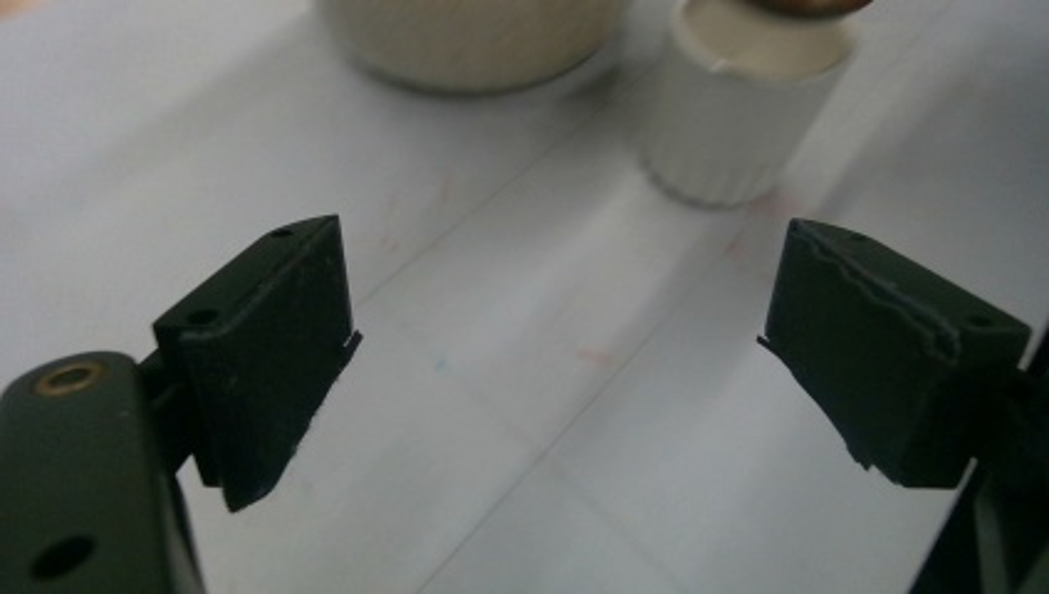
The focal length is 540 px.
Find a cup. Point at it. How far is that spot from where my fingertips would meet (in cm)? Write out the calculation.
Where the fingertips would meet: pixel (548, 273), depth: about 10.8 cm
Cup: pixel (736, 112), depth: about 18.7 cm
Ahead = object depth - fingertip depth = 18.7 - 10.8 = 7.9 cm
Right of the fingertips: about 6.9 cm
Down from the fingertips: about -6.0 cm
Total distance = sqrt(ahead^2 + right^2 + down^2) = sqrt(7.9^2 + 6.9^2 + (-6.0)^2) = 12.1 cm
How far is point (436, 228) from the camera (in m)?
0.230
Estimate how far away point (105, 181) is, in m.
0.243
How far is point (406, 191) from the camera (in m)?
0.241
